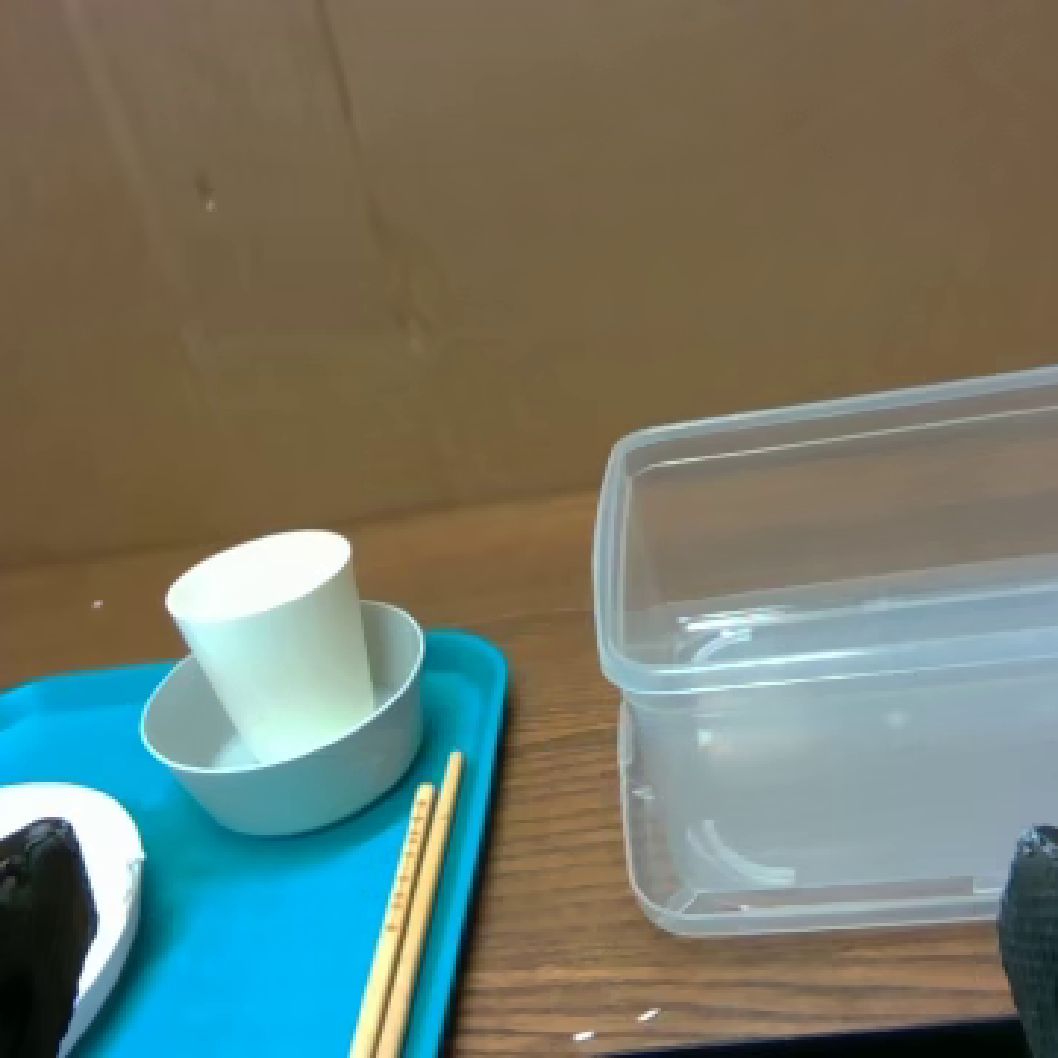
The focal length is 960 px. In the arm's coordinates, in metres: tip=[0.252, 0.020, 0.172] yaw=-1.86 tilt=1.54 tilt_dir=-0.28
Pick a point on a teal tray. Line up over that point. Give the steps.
Teal tray: pixel (265, 906)
Going straight down, the gripper lands: below the picture
Error right in the picture ≈ -0.141 m
Error up in the picture ≈ 0.180 m
Picture right, in the arm's axes = (cos(yaw), sin(yaw)) = (cos(-1.86), sin(-1.86)) = (-0.285, -0.958)
Picture up, in the arm's axes = (-sin(yaw), cos(yaw)) = (0.958, -0.285)
Move = error right × picture right + error up × picture up = -0.141 × (-0.285, -0.958) + 0.180 × (0.958, -0.285) = (0.213, 0.084) m
Target = tip + move = (0.252, 0.020) + (0.213, 0.084) = (0.465, 0.104) m
Distance to move = √(0.213² + 0.084²) = 0.229 m
Lined up before the move (within 0.02 m)? 0.229 ≥ 0.02, so no
